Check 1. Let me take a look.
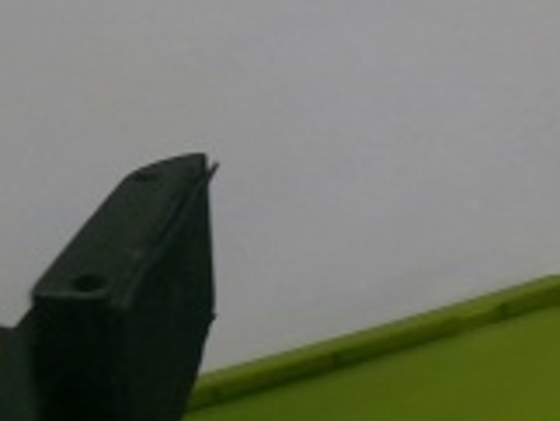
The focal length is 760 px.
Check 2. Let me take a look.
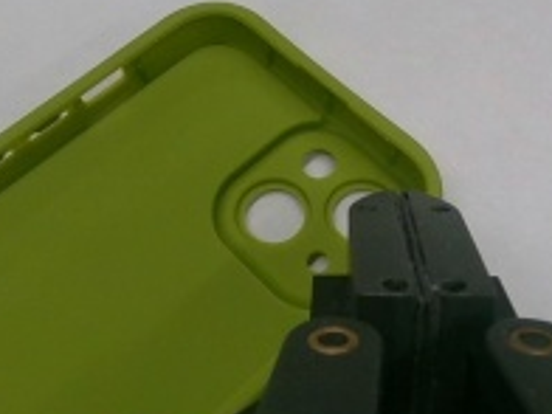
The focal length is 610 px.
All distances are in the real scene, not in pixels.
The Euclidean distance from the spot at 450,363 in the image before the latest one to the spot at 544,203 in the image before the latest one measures 68 mm.
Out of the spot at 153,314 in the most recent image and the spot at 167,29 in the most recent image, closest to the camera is the spot at 153,314 in the most recent image.
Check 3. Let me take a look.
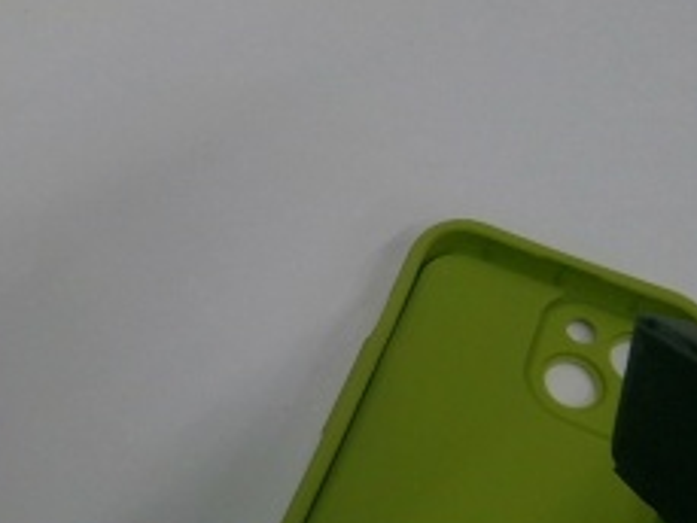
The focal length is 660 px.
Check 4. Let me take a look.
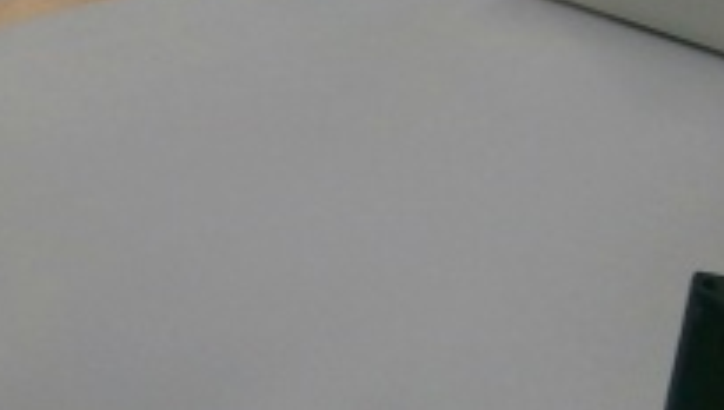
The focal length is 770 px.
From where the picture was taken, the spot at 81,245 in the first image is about 81 mm away.
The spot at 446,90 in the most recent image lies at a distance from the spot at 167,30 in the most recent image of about 147 mm.
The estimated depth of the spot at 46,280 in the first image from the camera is 75 mm.
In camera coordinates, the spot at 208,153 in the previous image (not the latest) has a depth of 205 mm.
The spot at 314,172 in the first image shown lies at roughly 243 mm from the camera.
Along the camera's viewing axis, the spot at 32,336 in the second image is 114 mm out.
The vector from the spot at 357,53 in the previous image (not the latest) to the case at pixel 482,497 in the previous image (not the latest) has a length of 151 mm.
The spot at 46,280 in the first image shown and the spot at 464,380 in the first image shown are 143 mm apart.
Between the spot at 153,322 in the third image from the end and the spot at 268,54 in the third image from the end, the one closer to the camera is the spot at 153,322 in the third image from the end.
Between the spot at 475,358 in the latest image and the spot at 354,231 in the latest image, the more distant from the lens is the spot at 354,231 in the latest image.
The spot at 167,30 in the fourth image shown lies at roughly 397 mm from the camera.
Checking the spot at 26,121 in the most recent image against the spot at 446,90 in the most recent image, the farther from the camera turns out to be the spot at 446,90 in the most recent image.
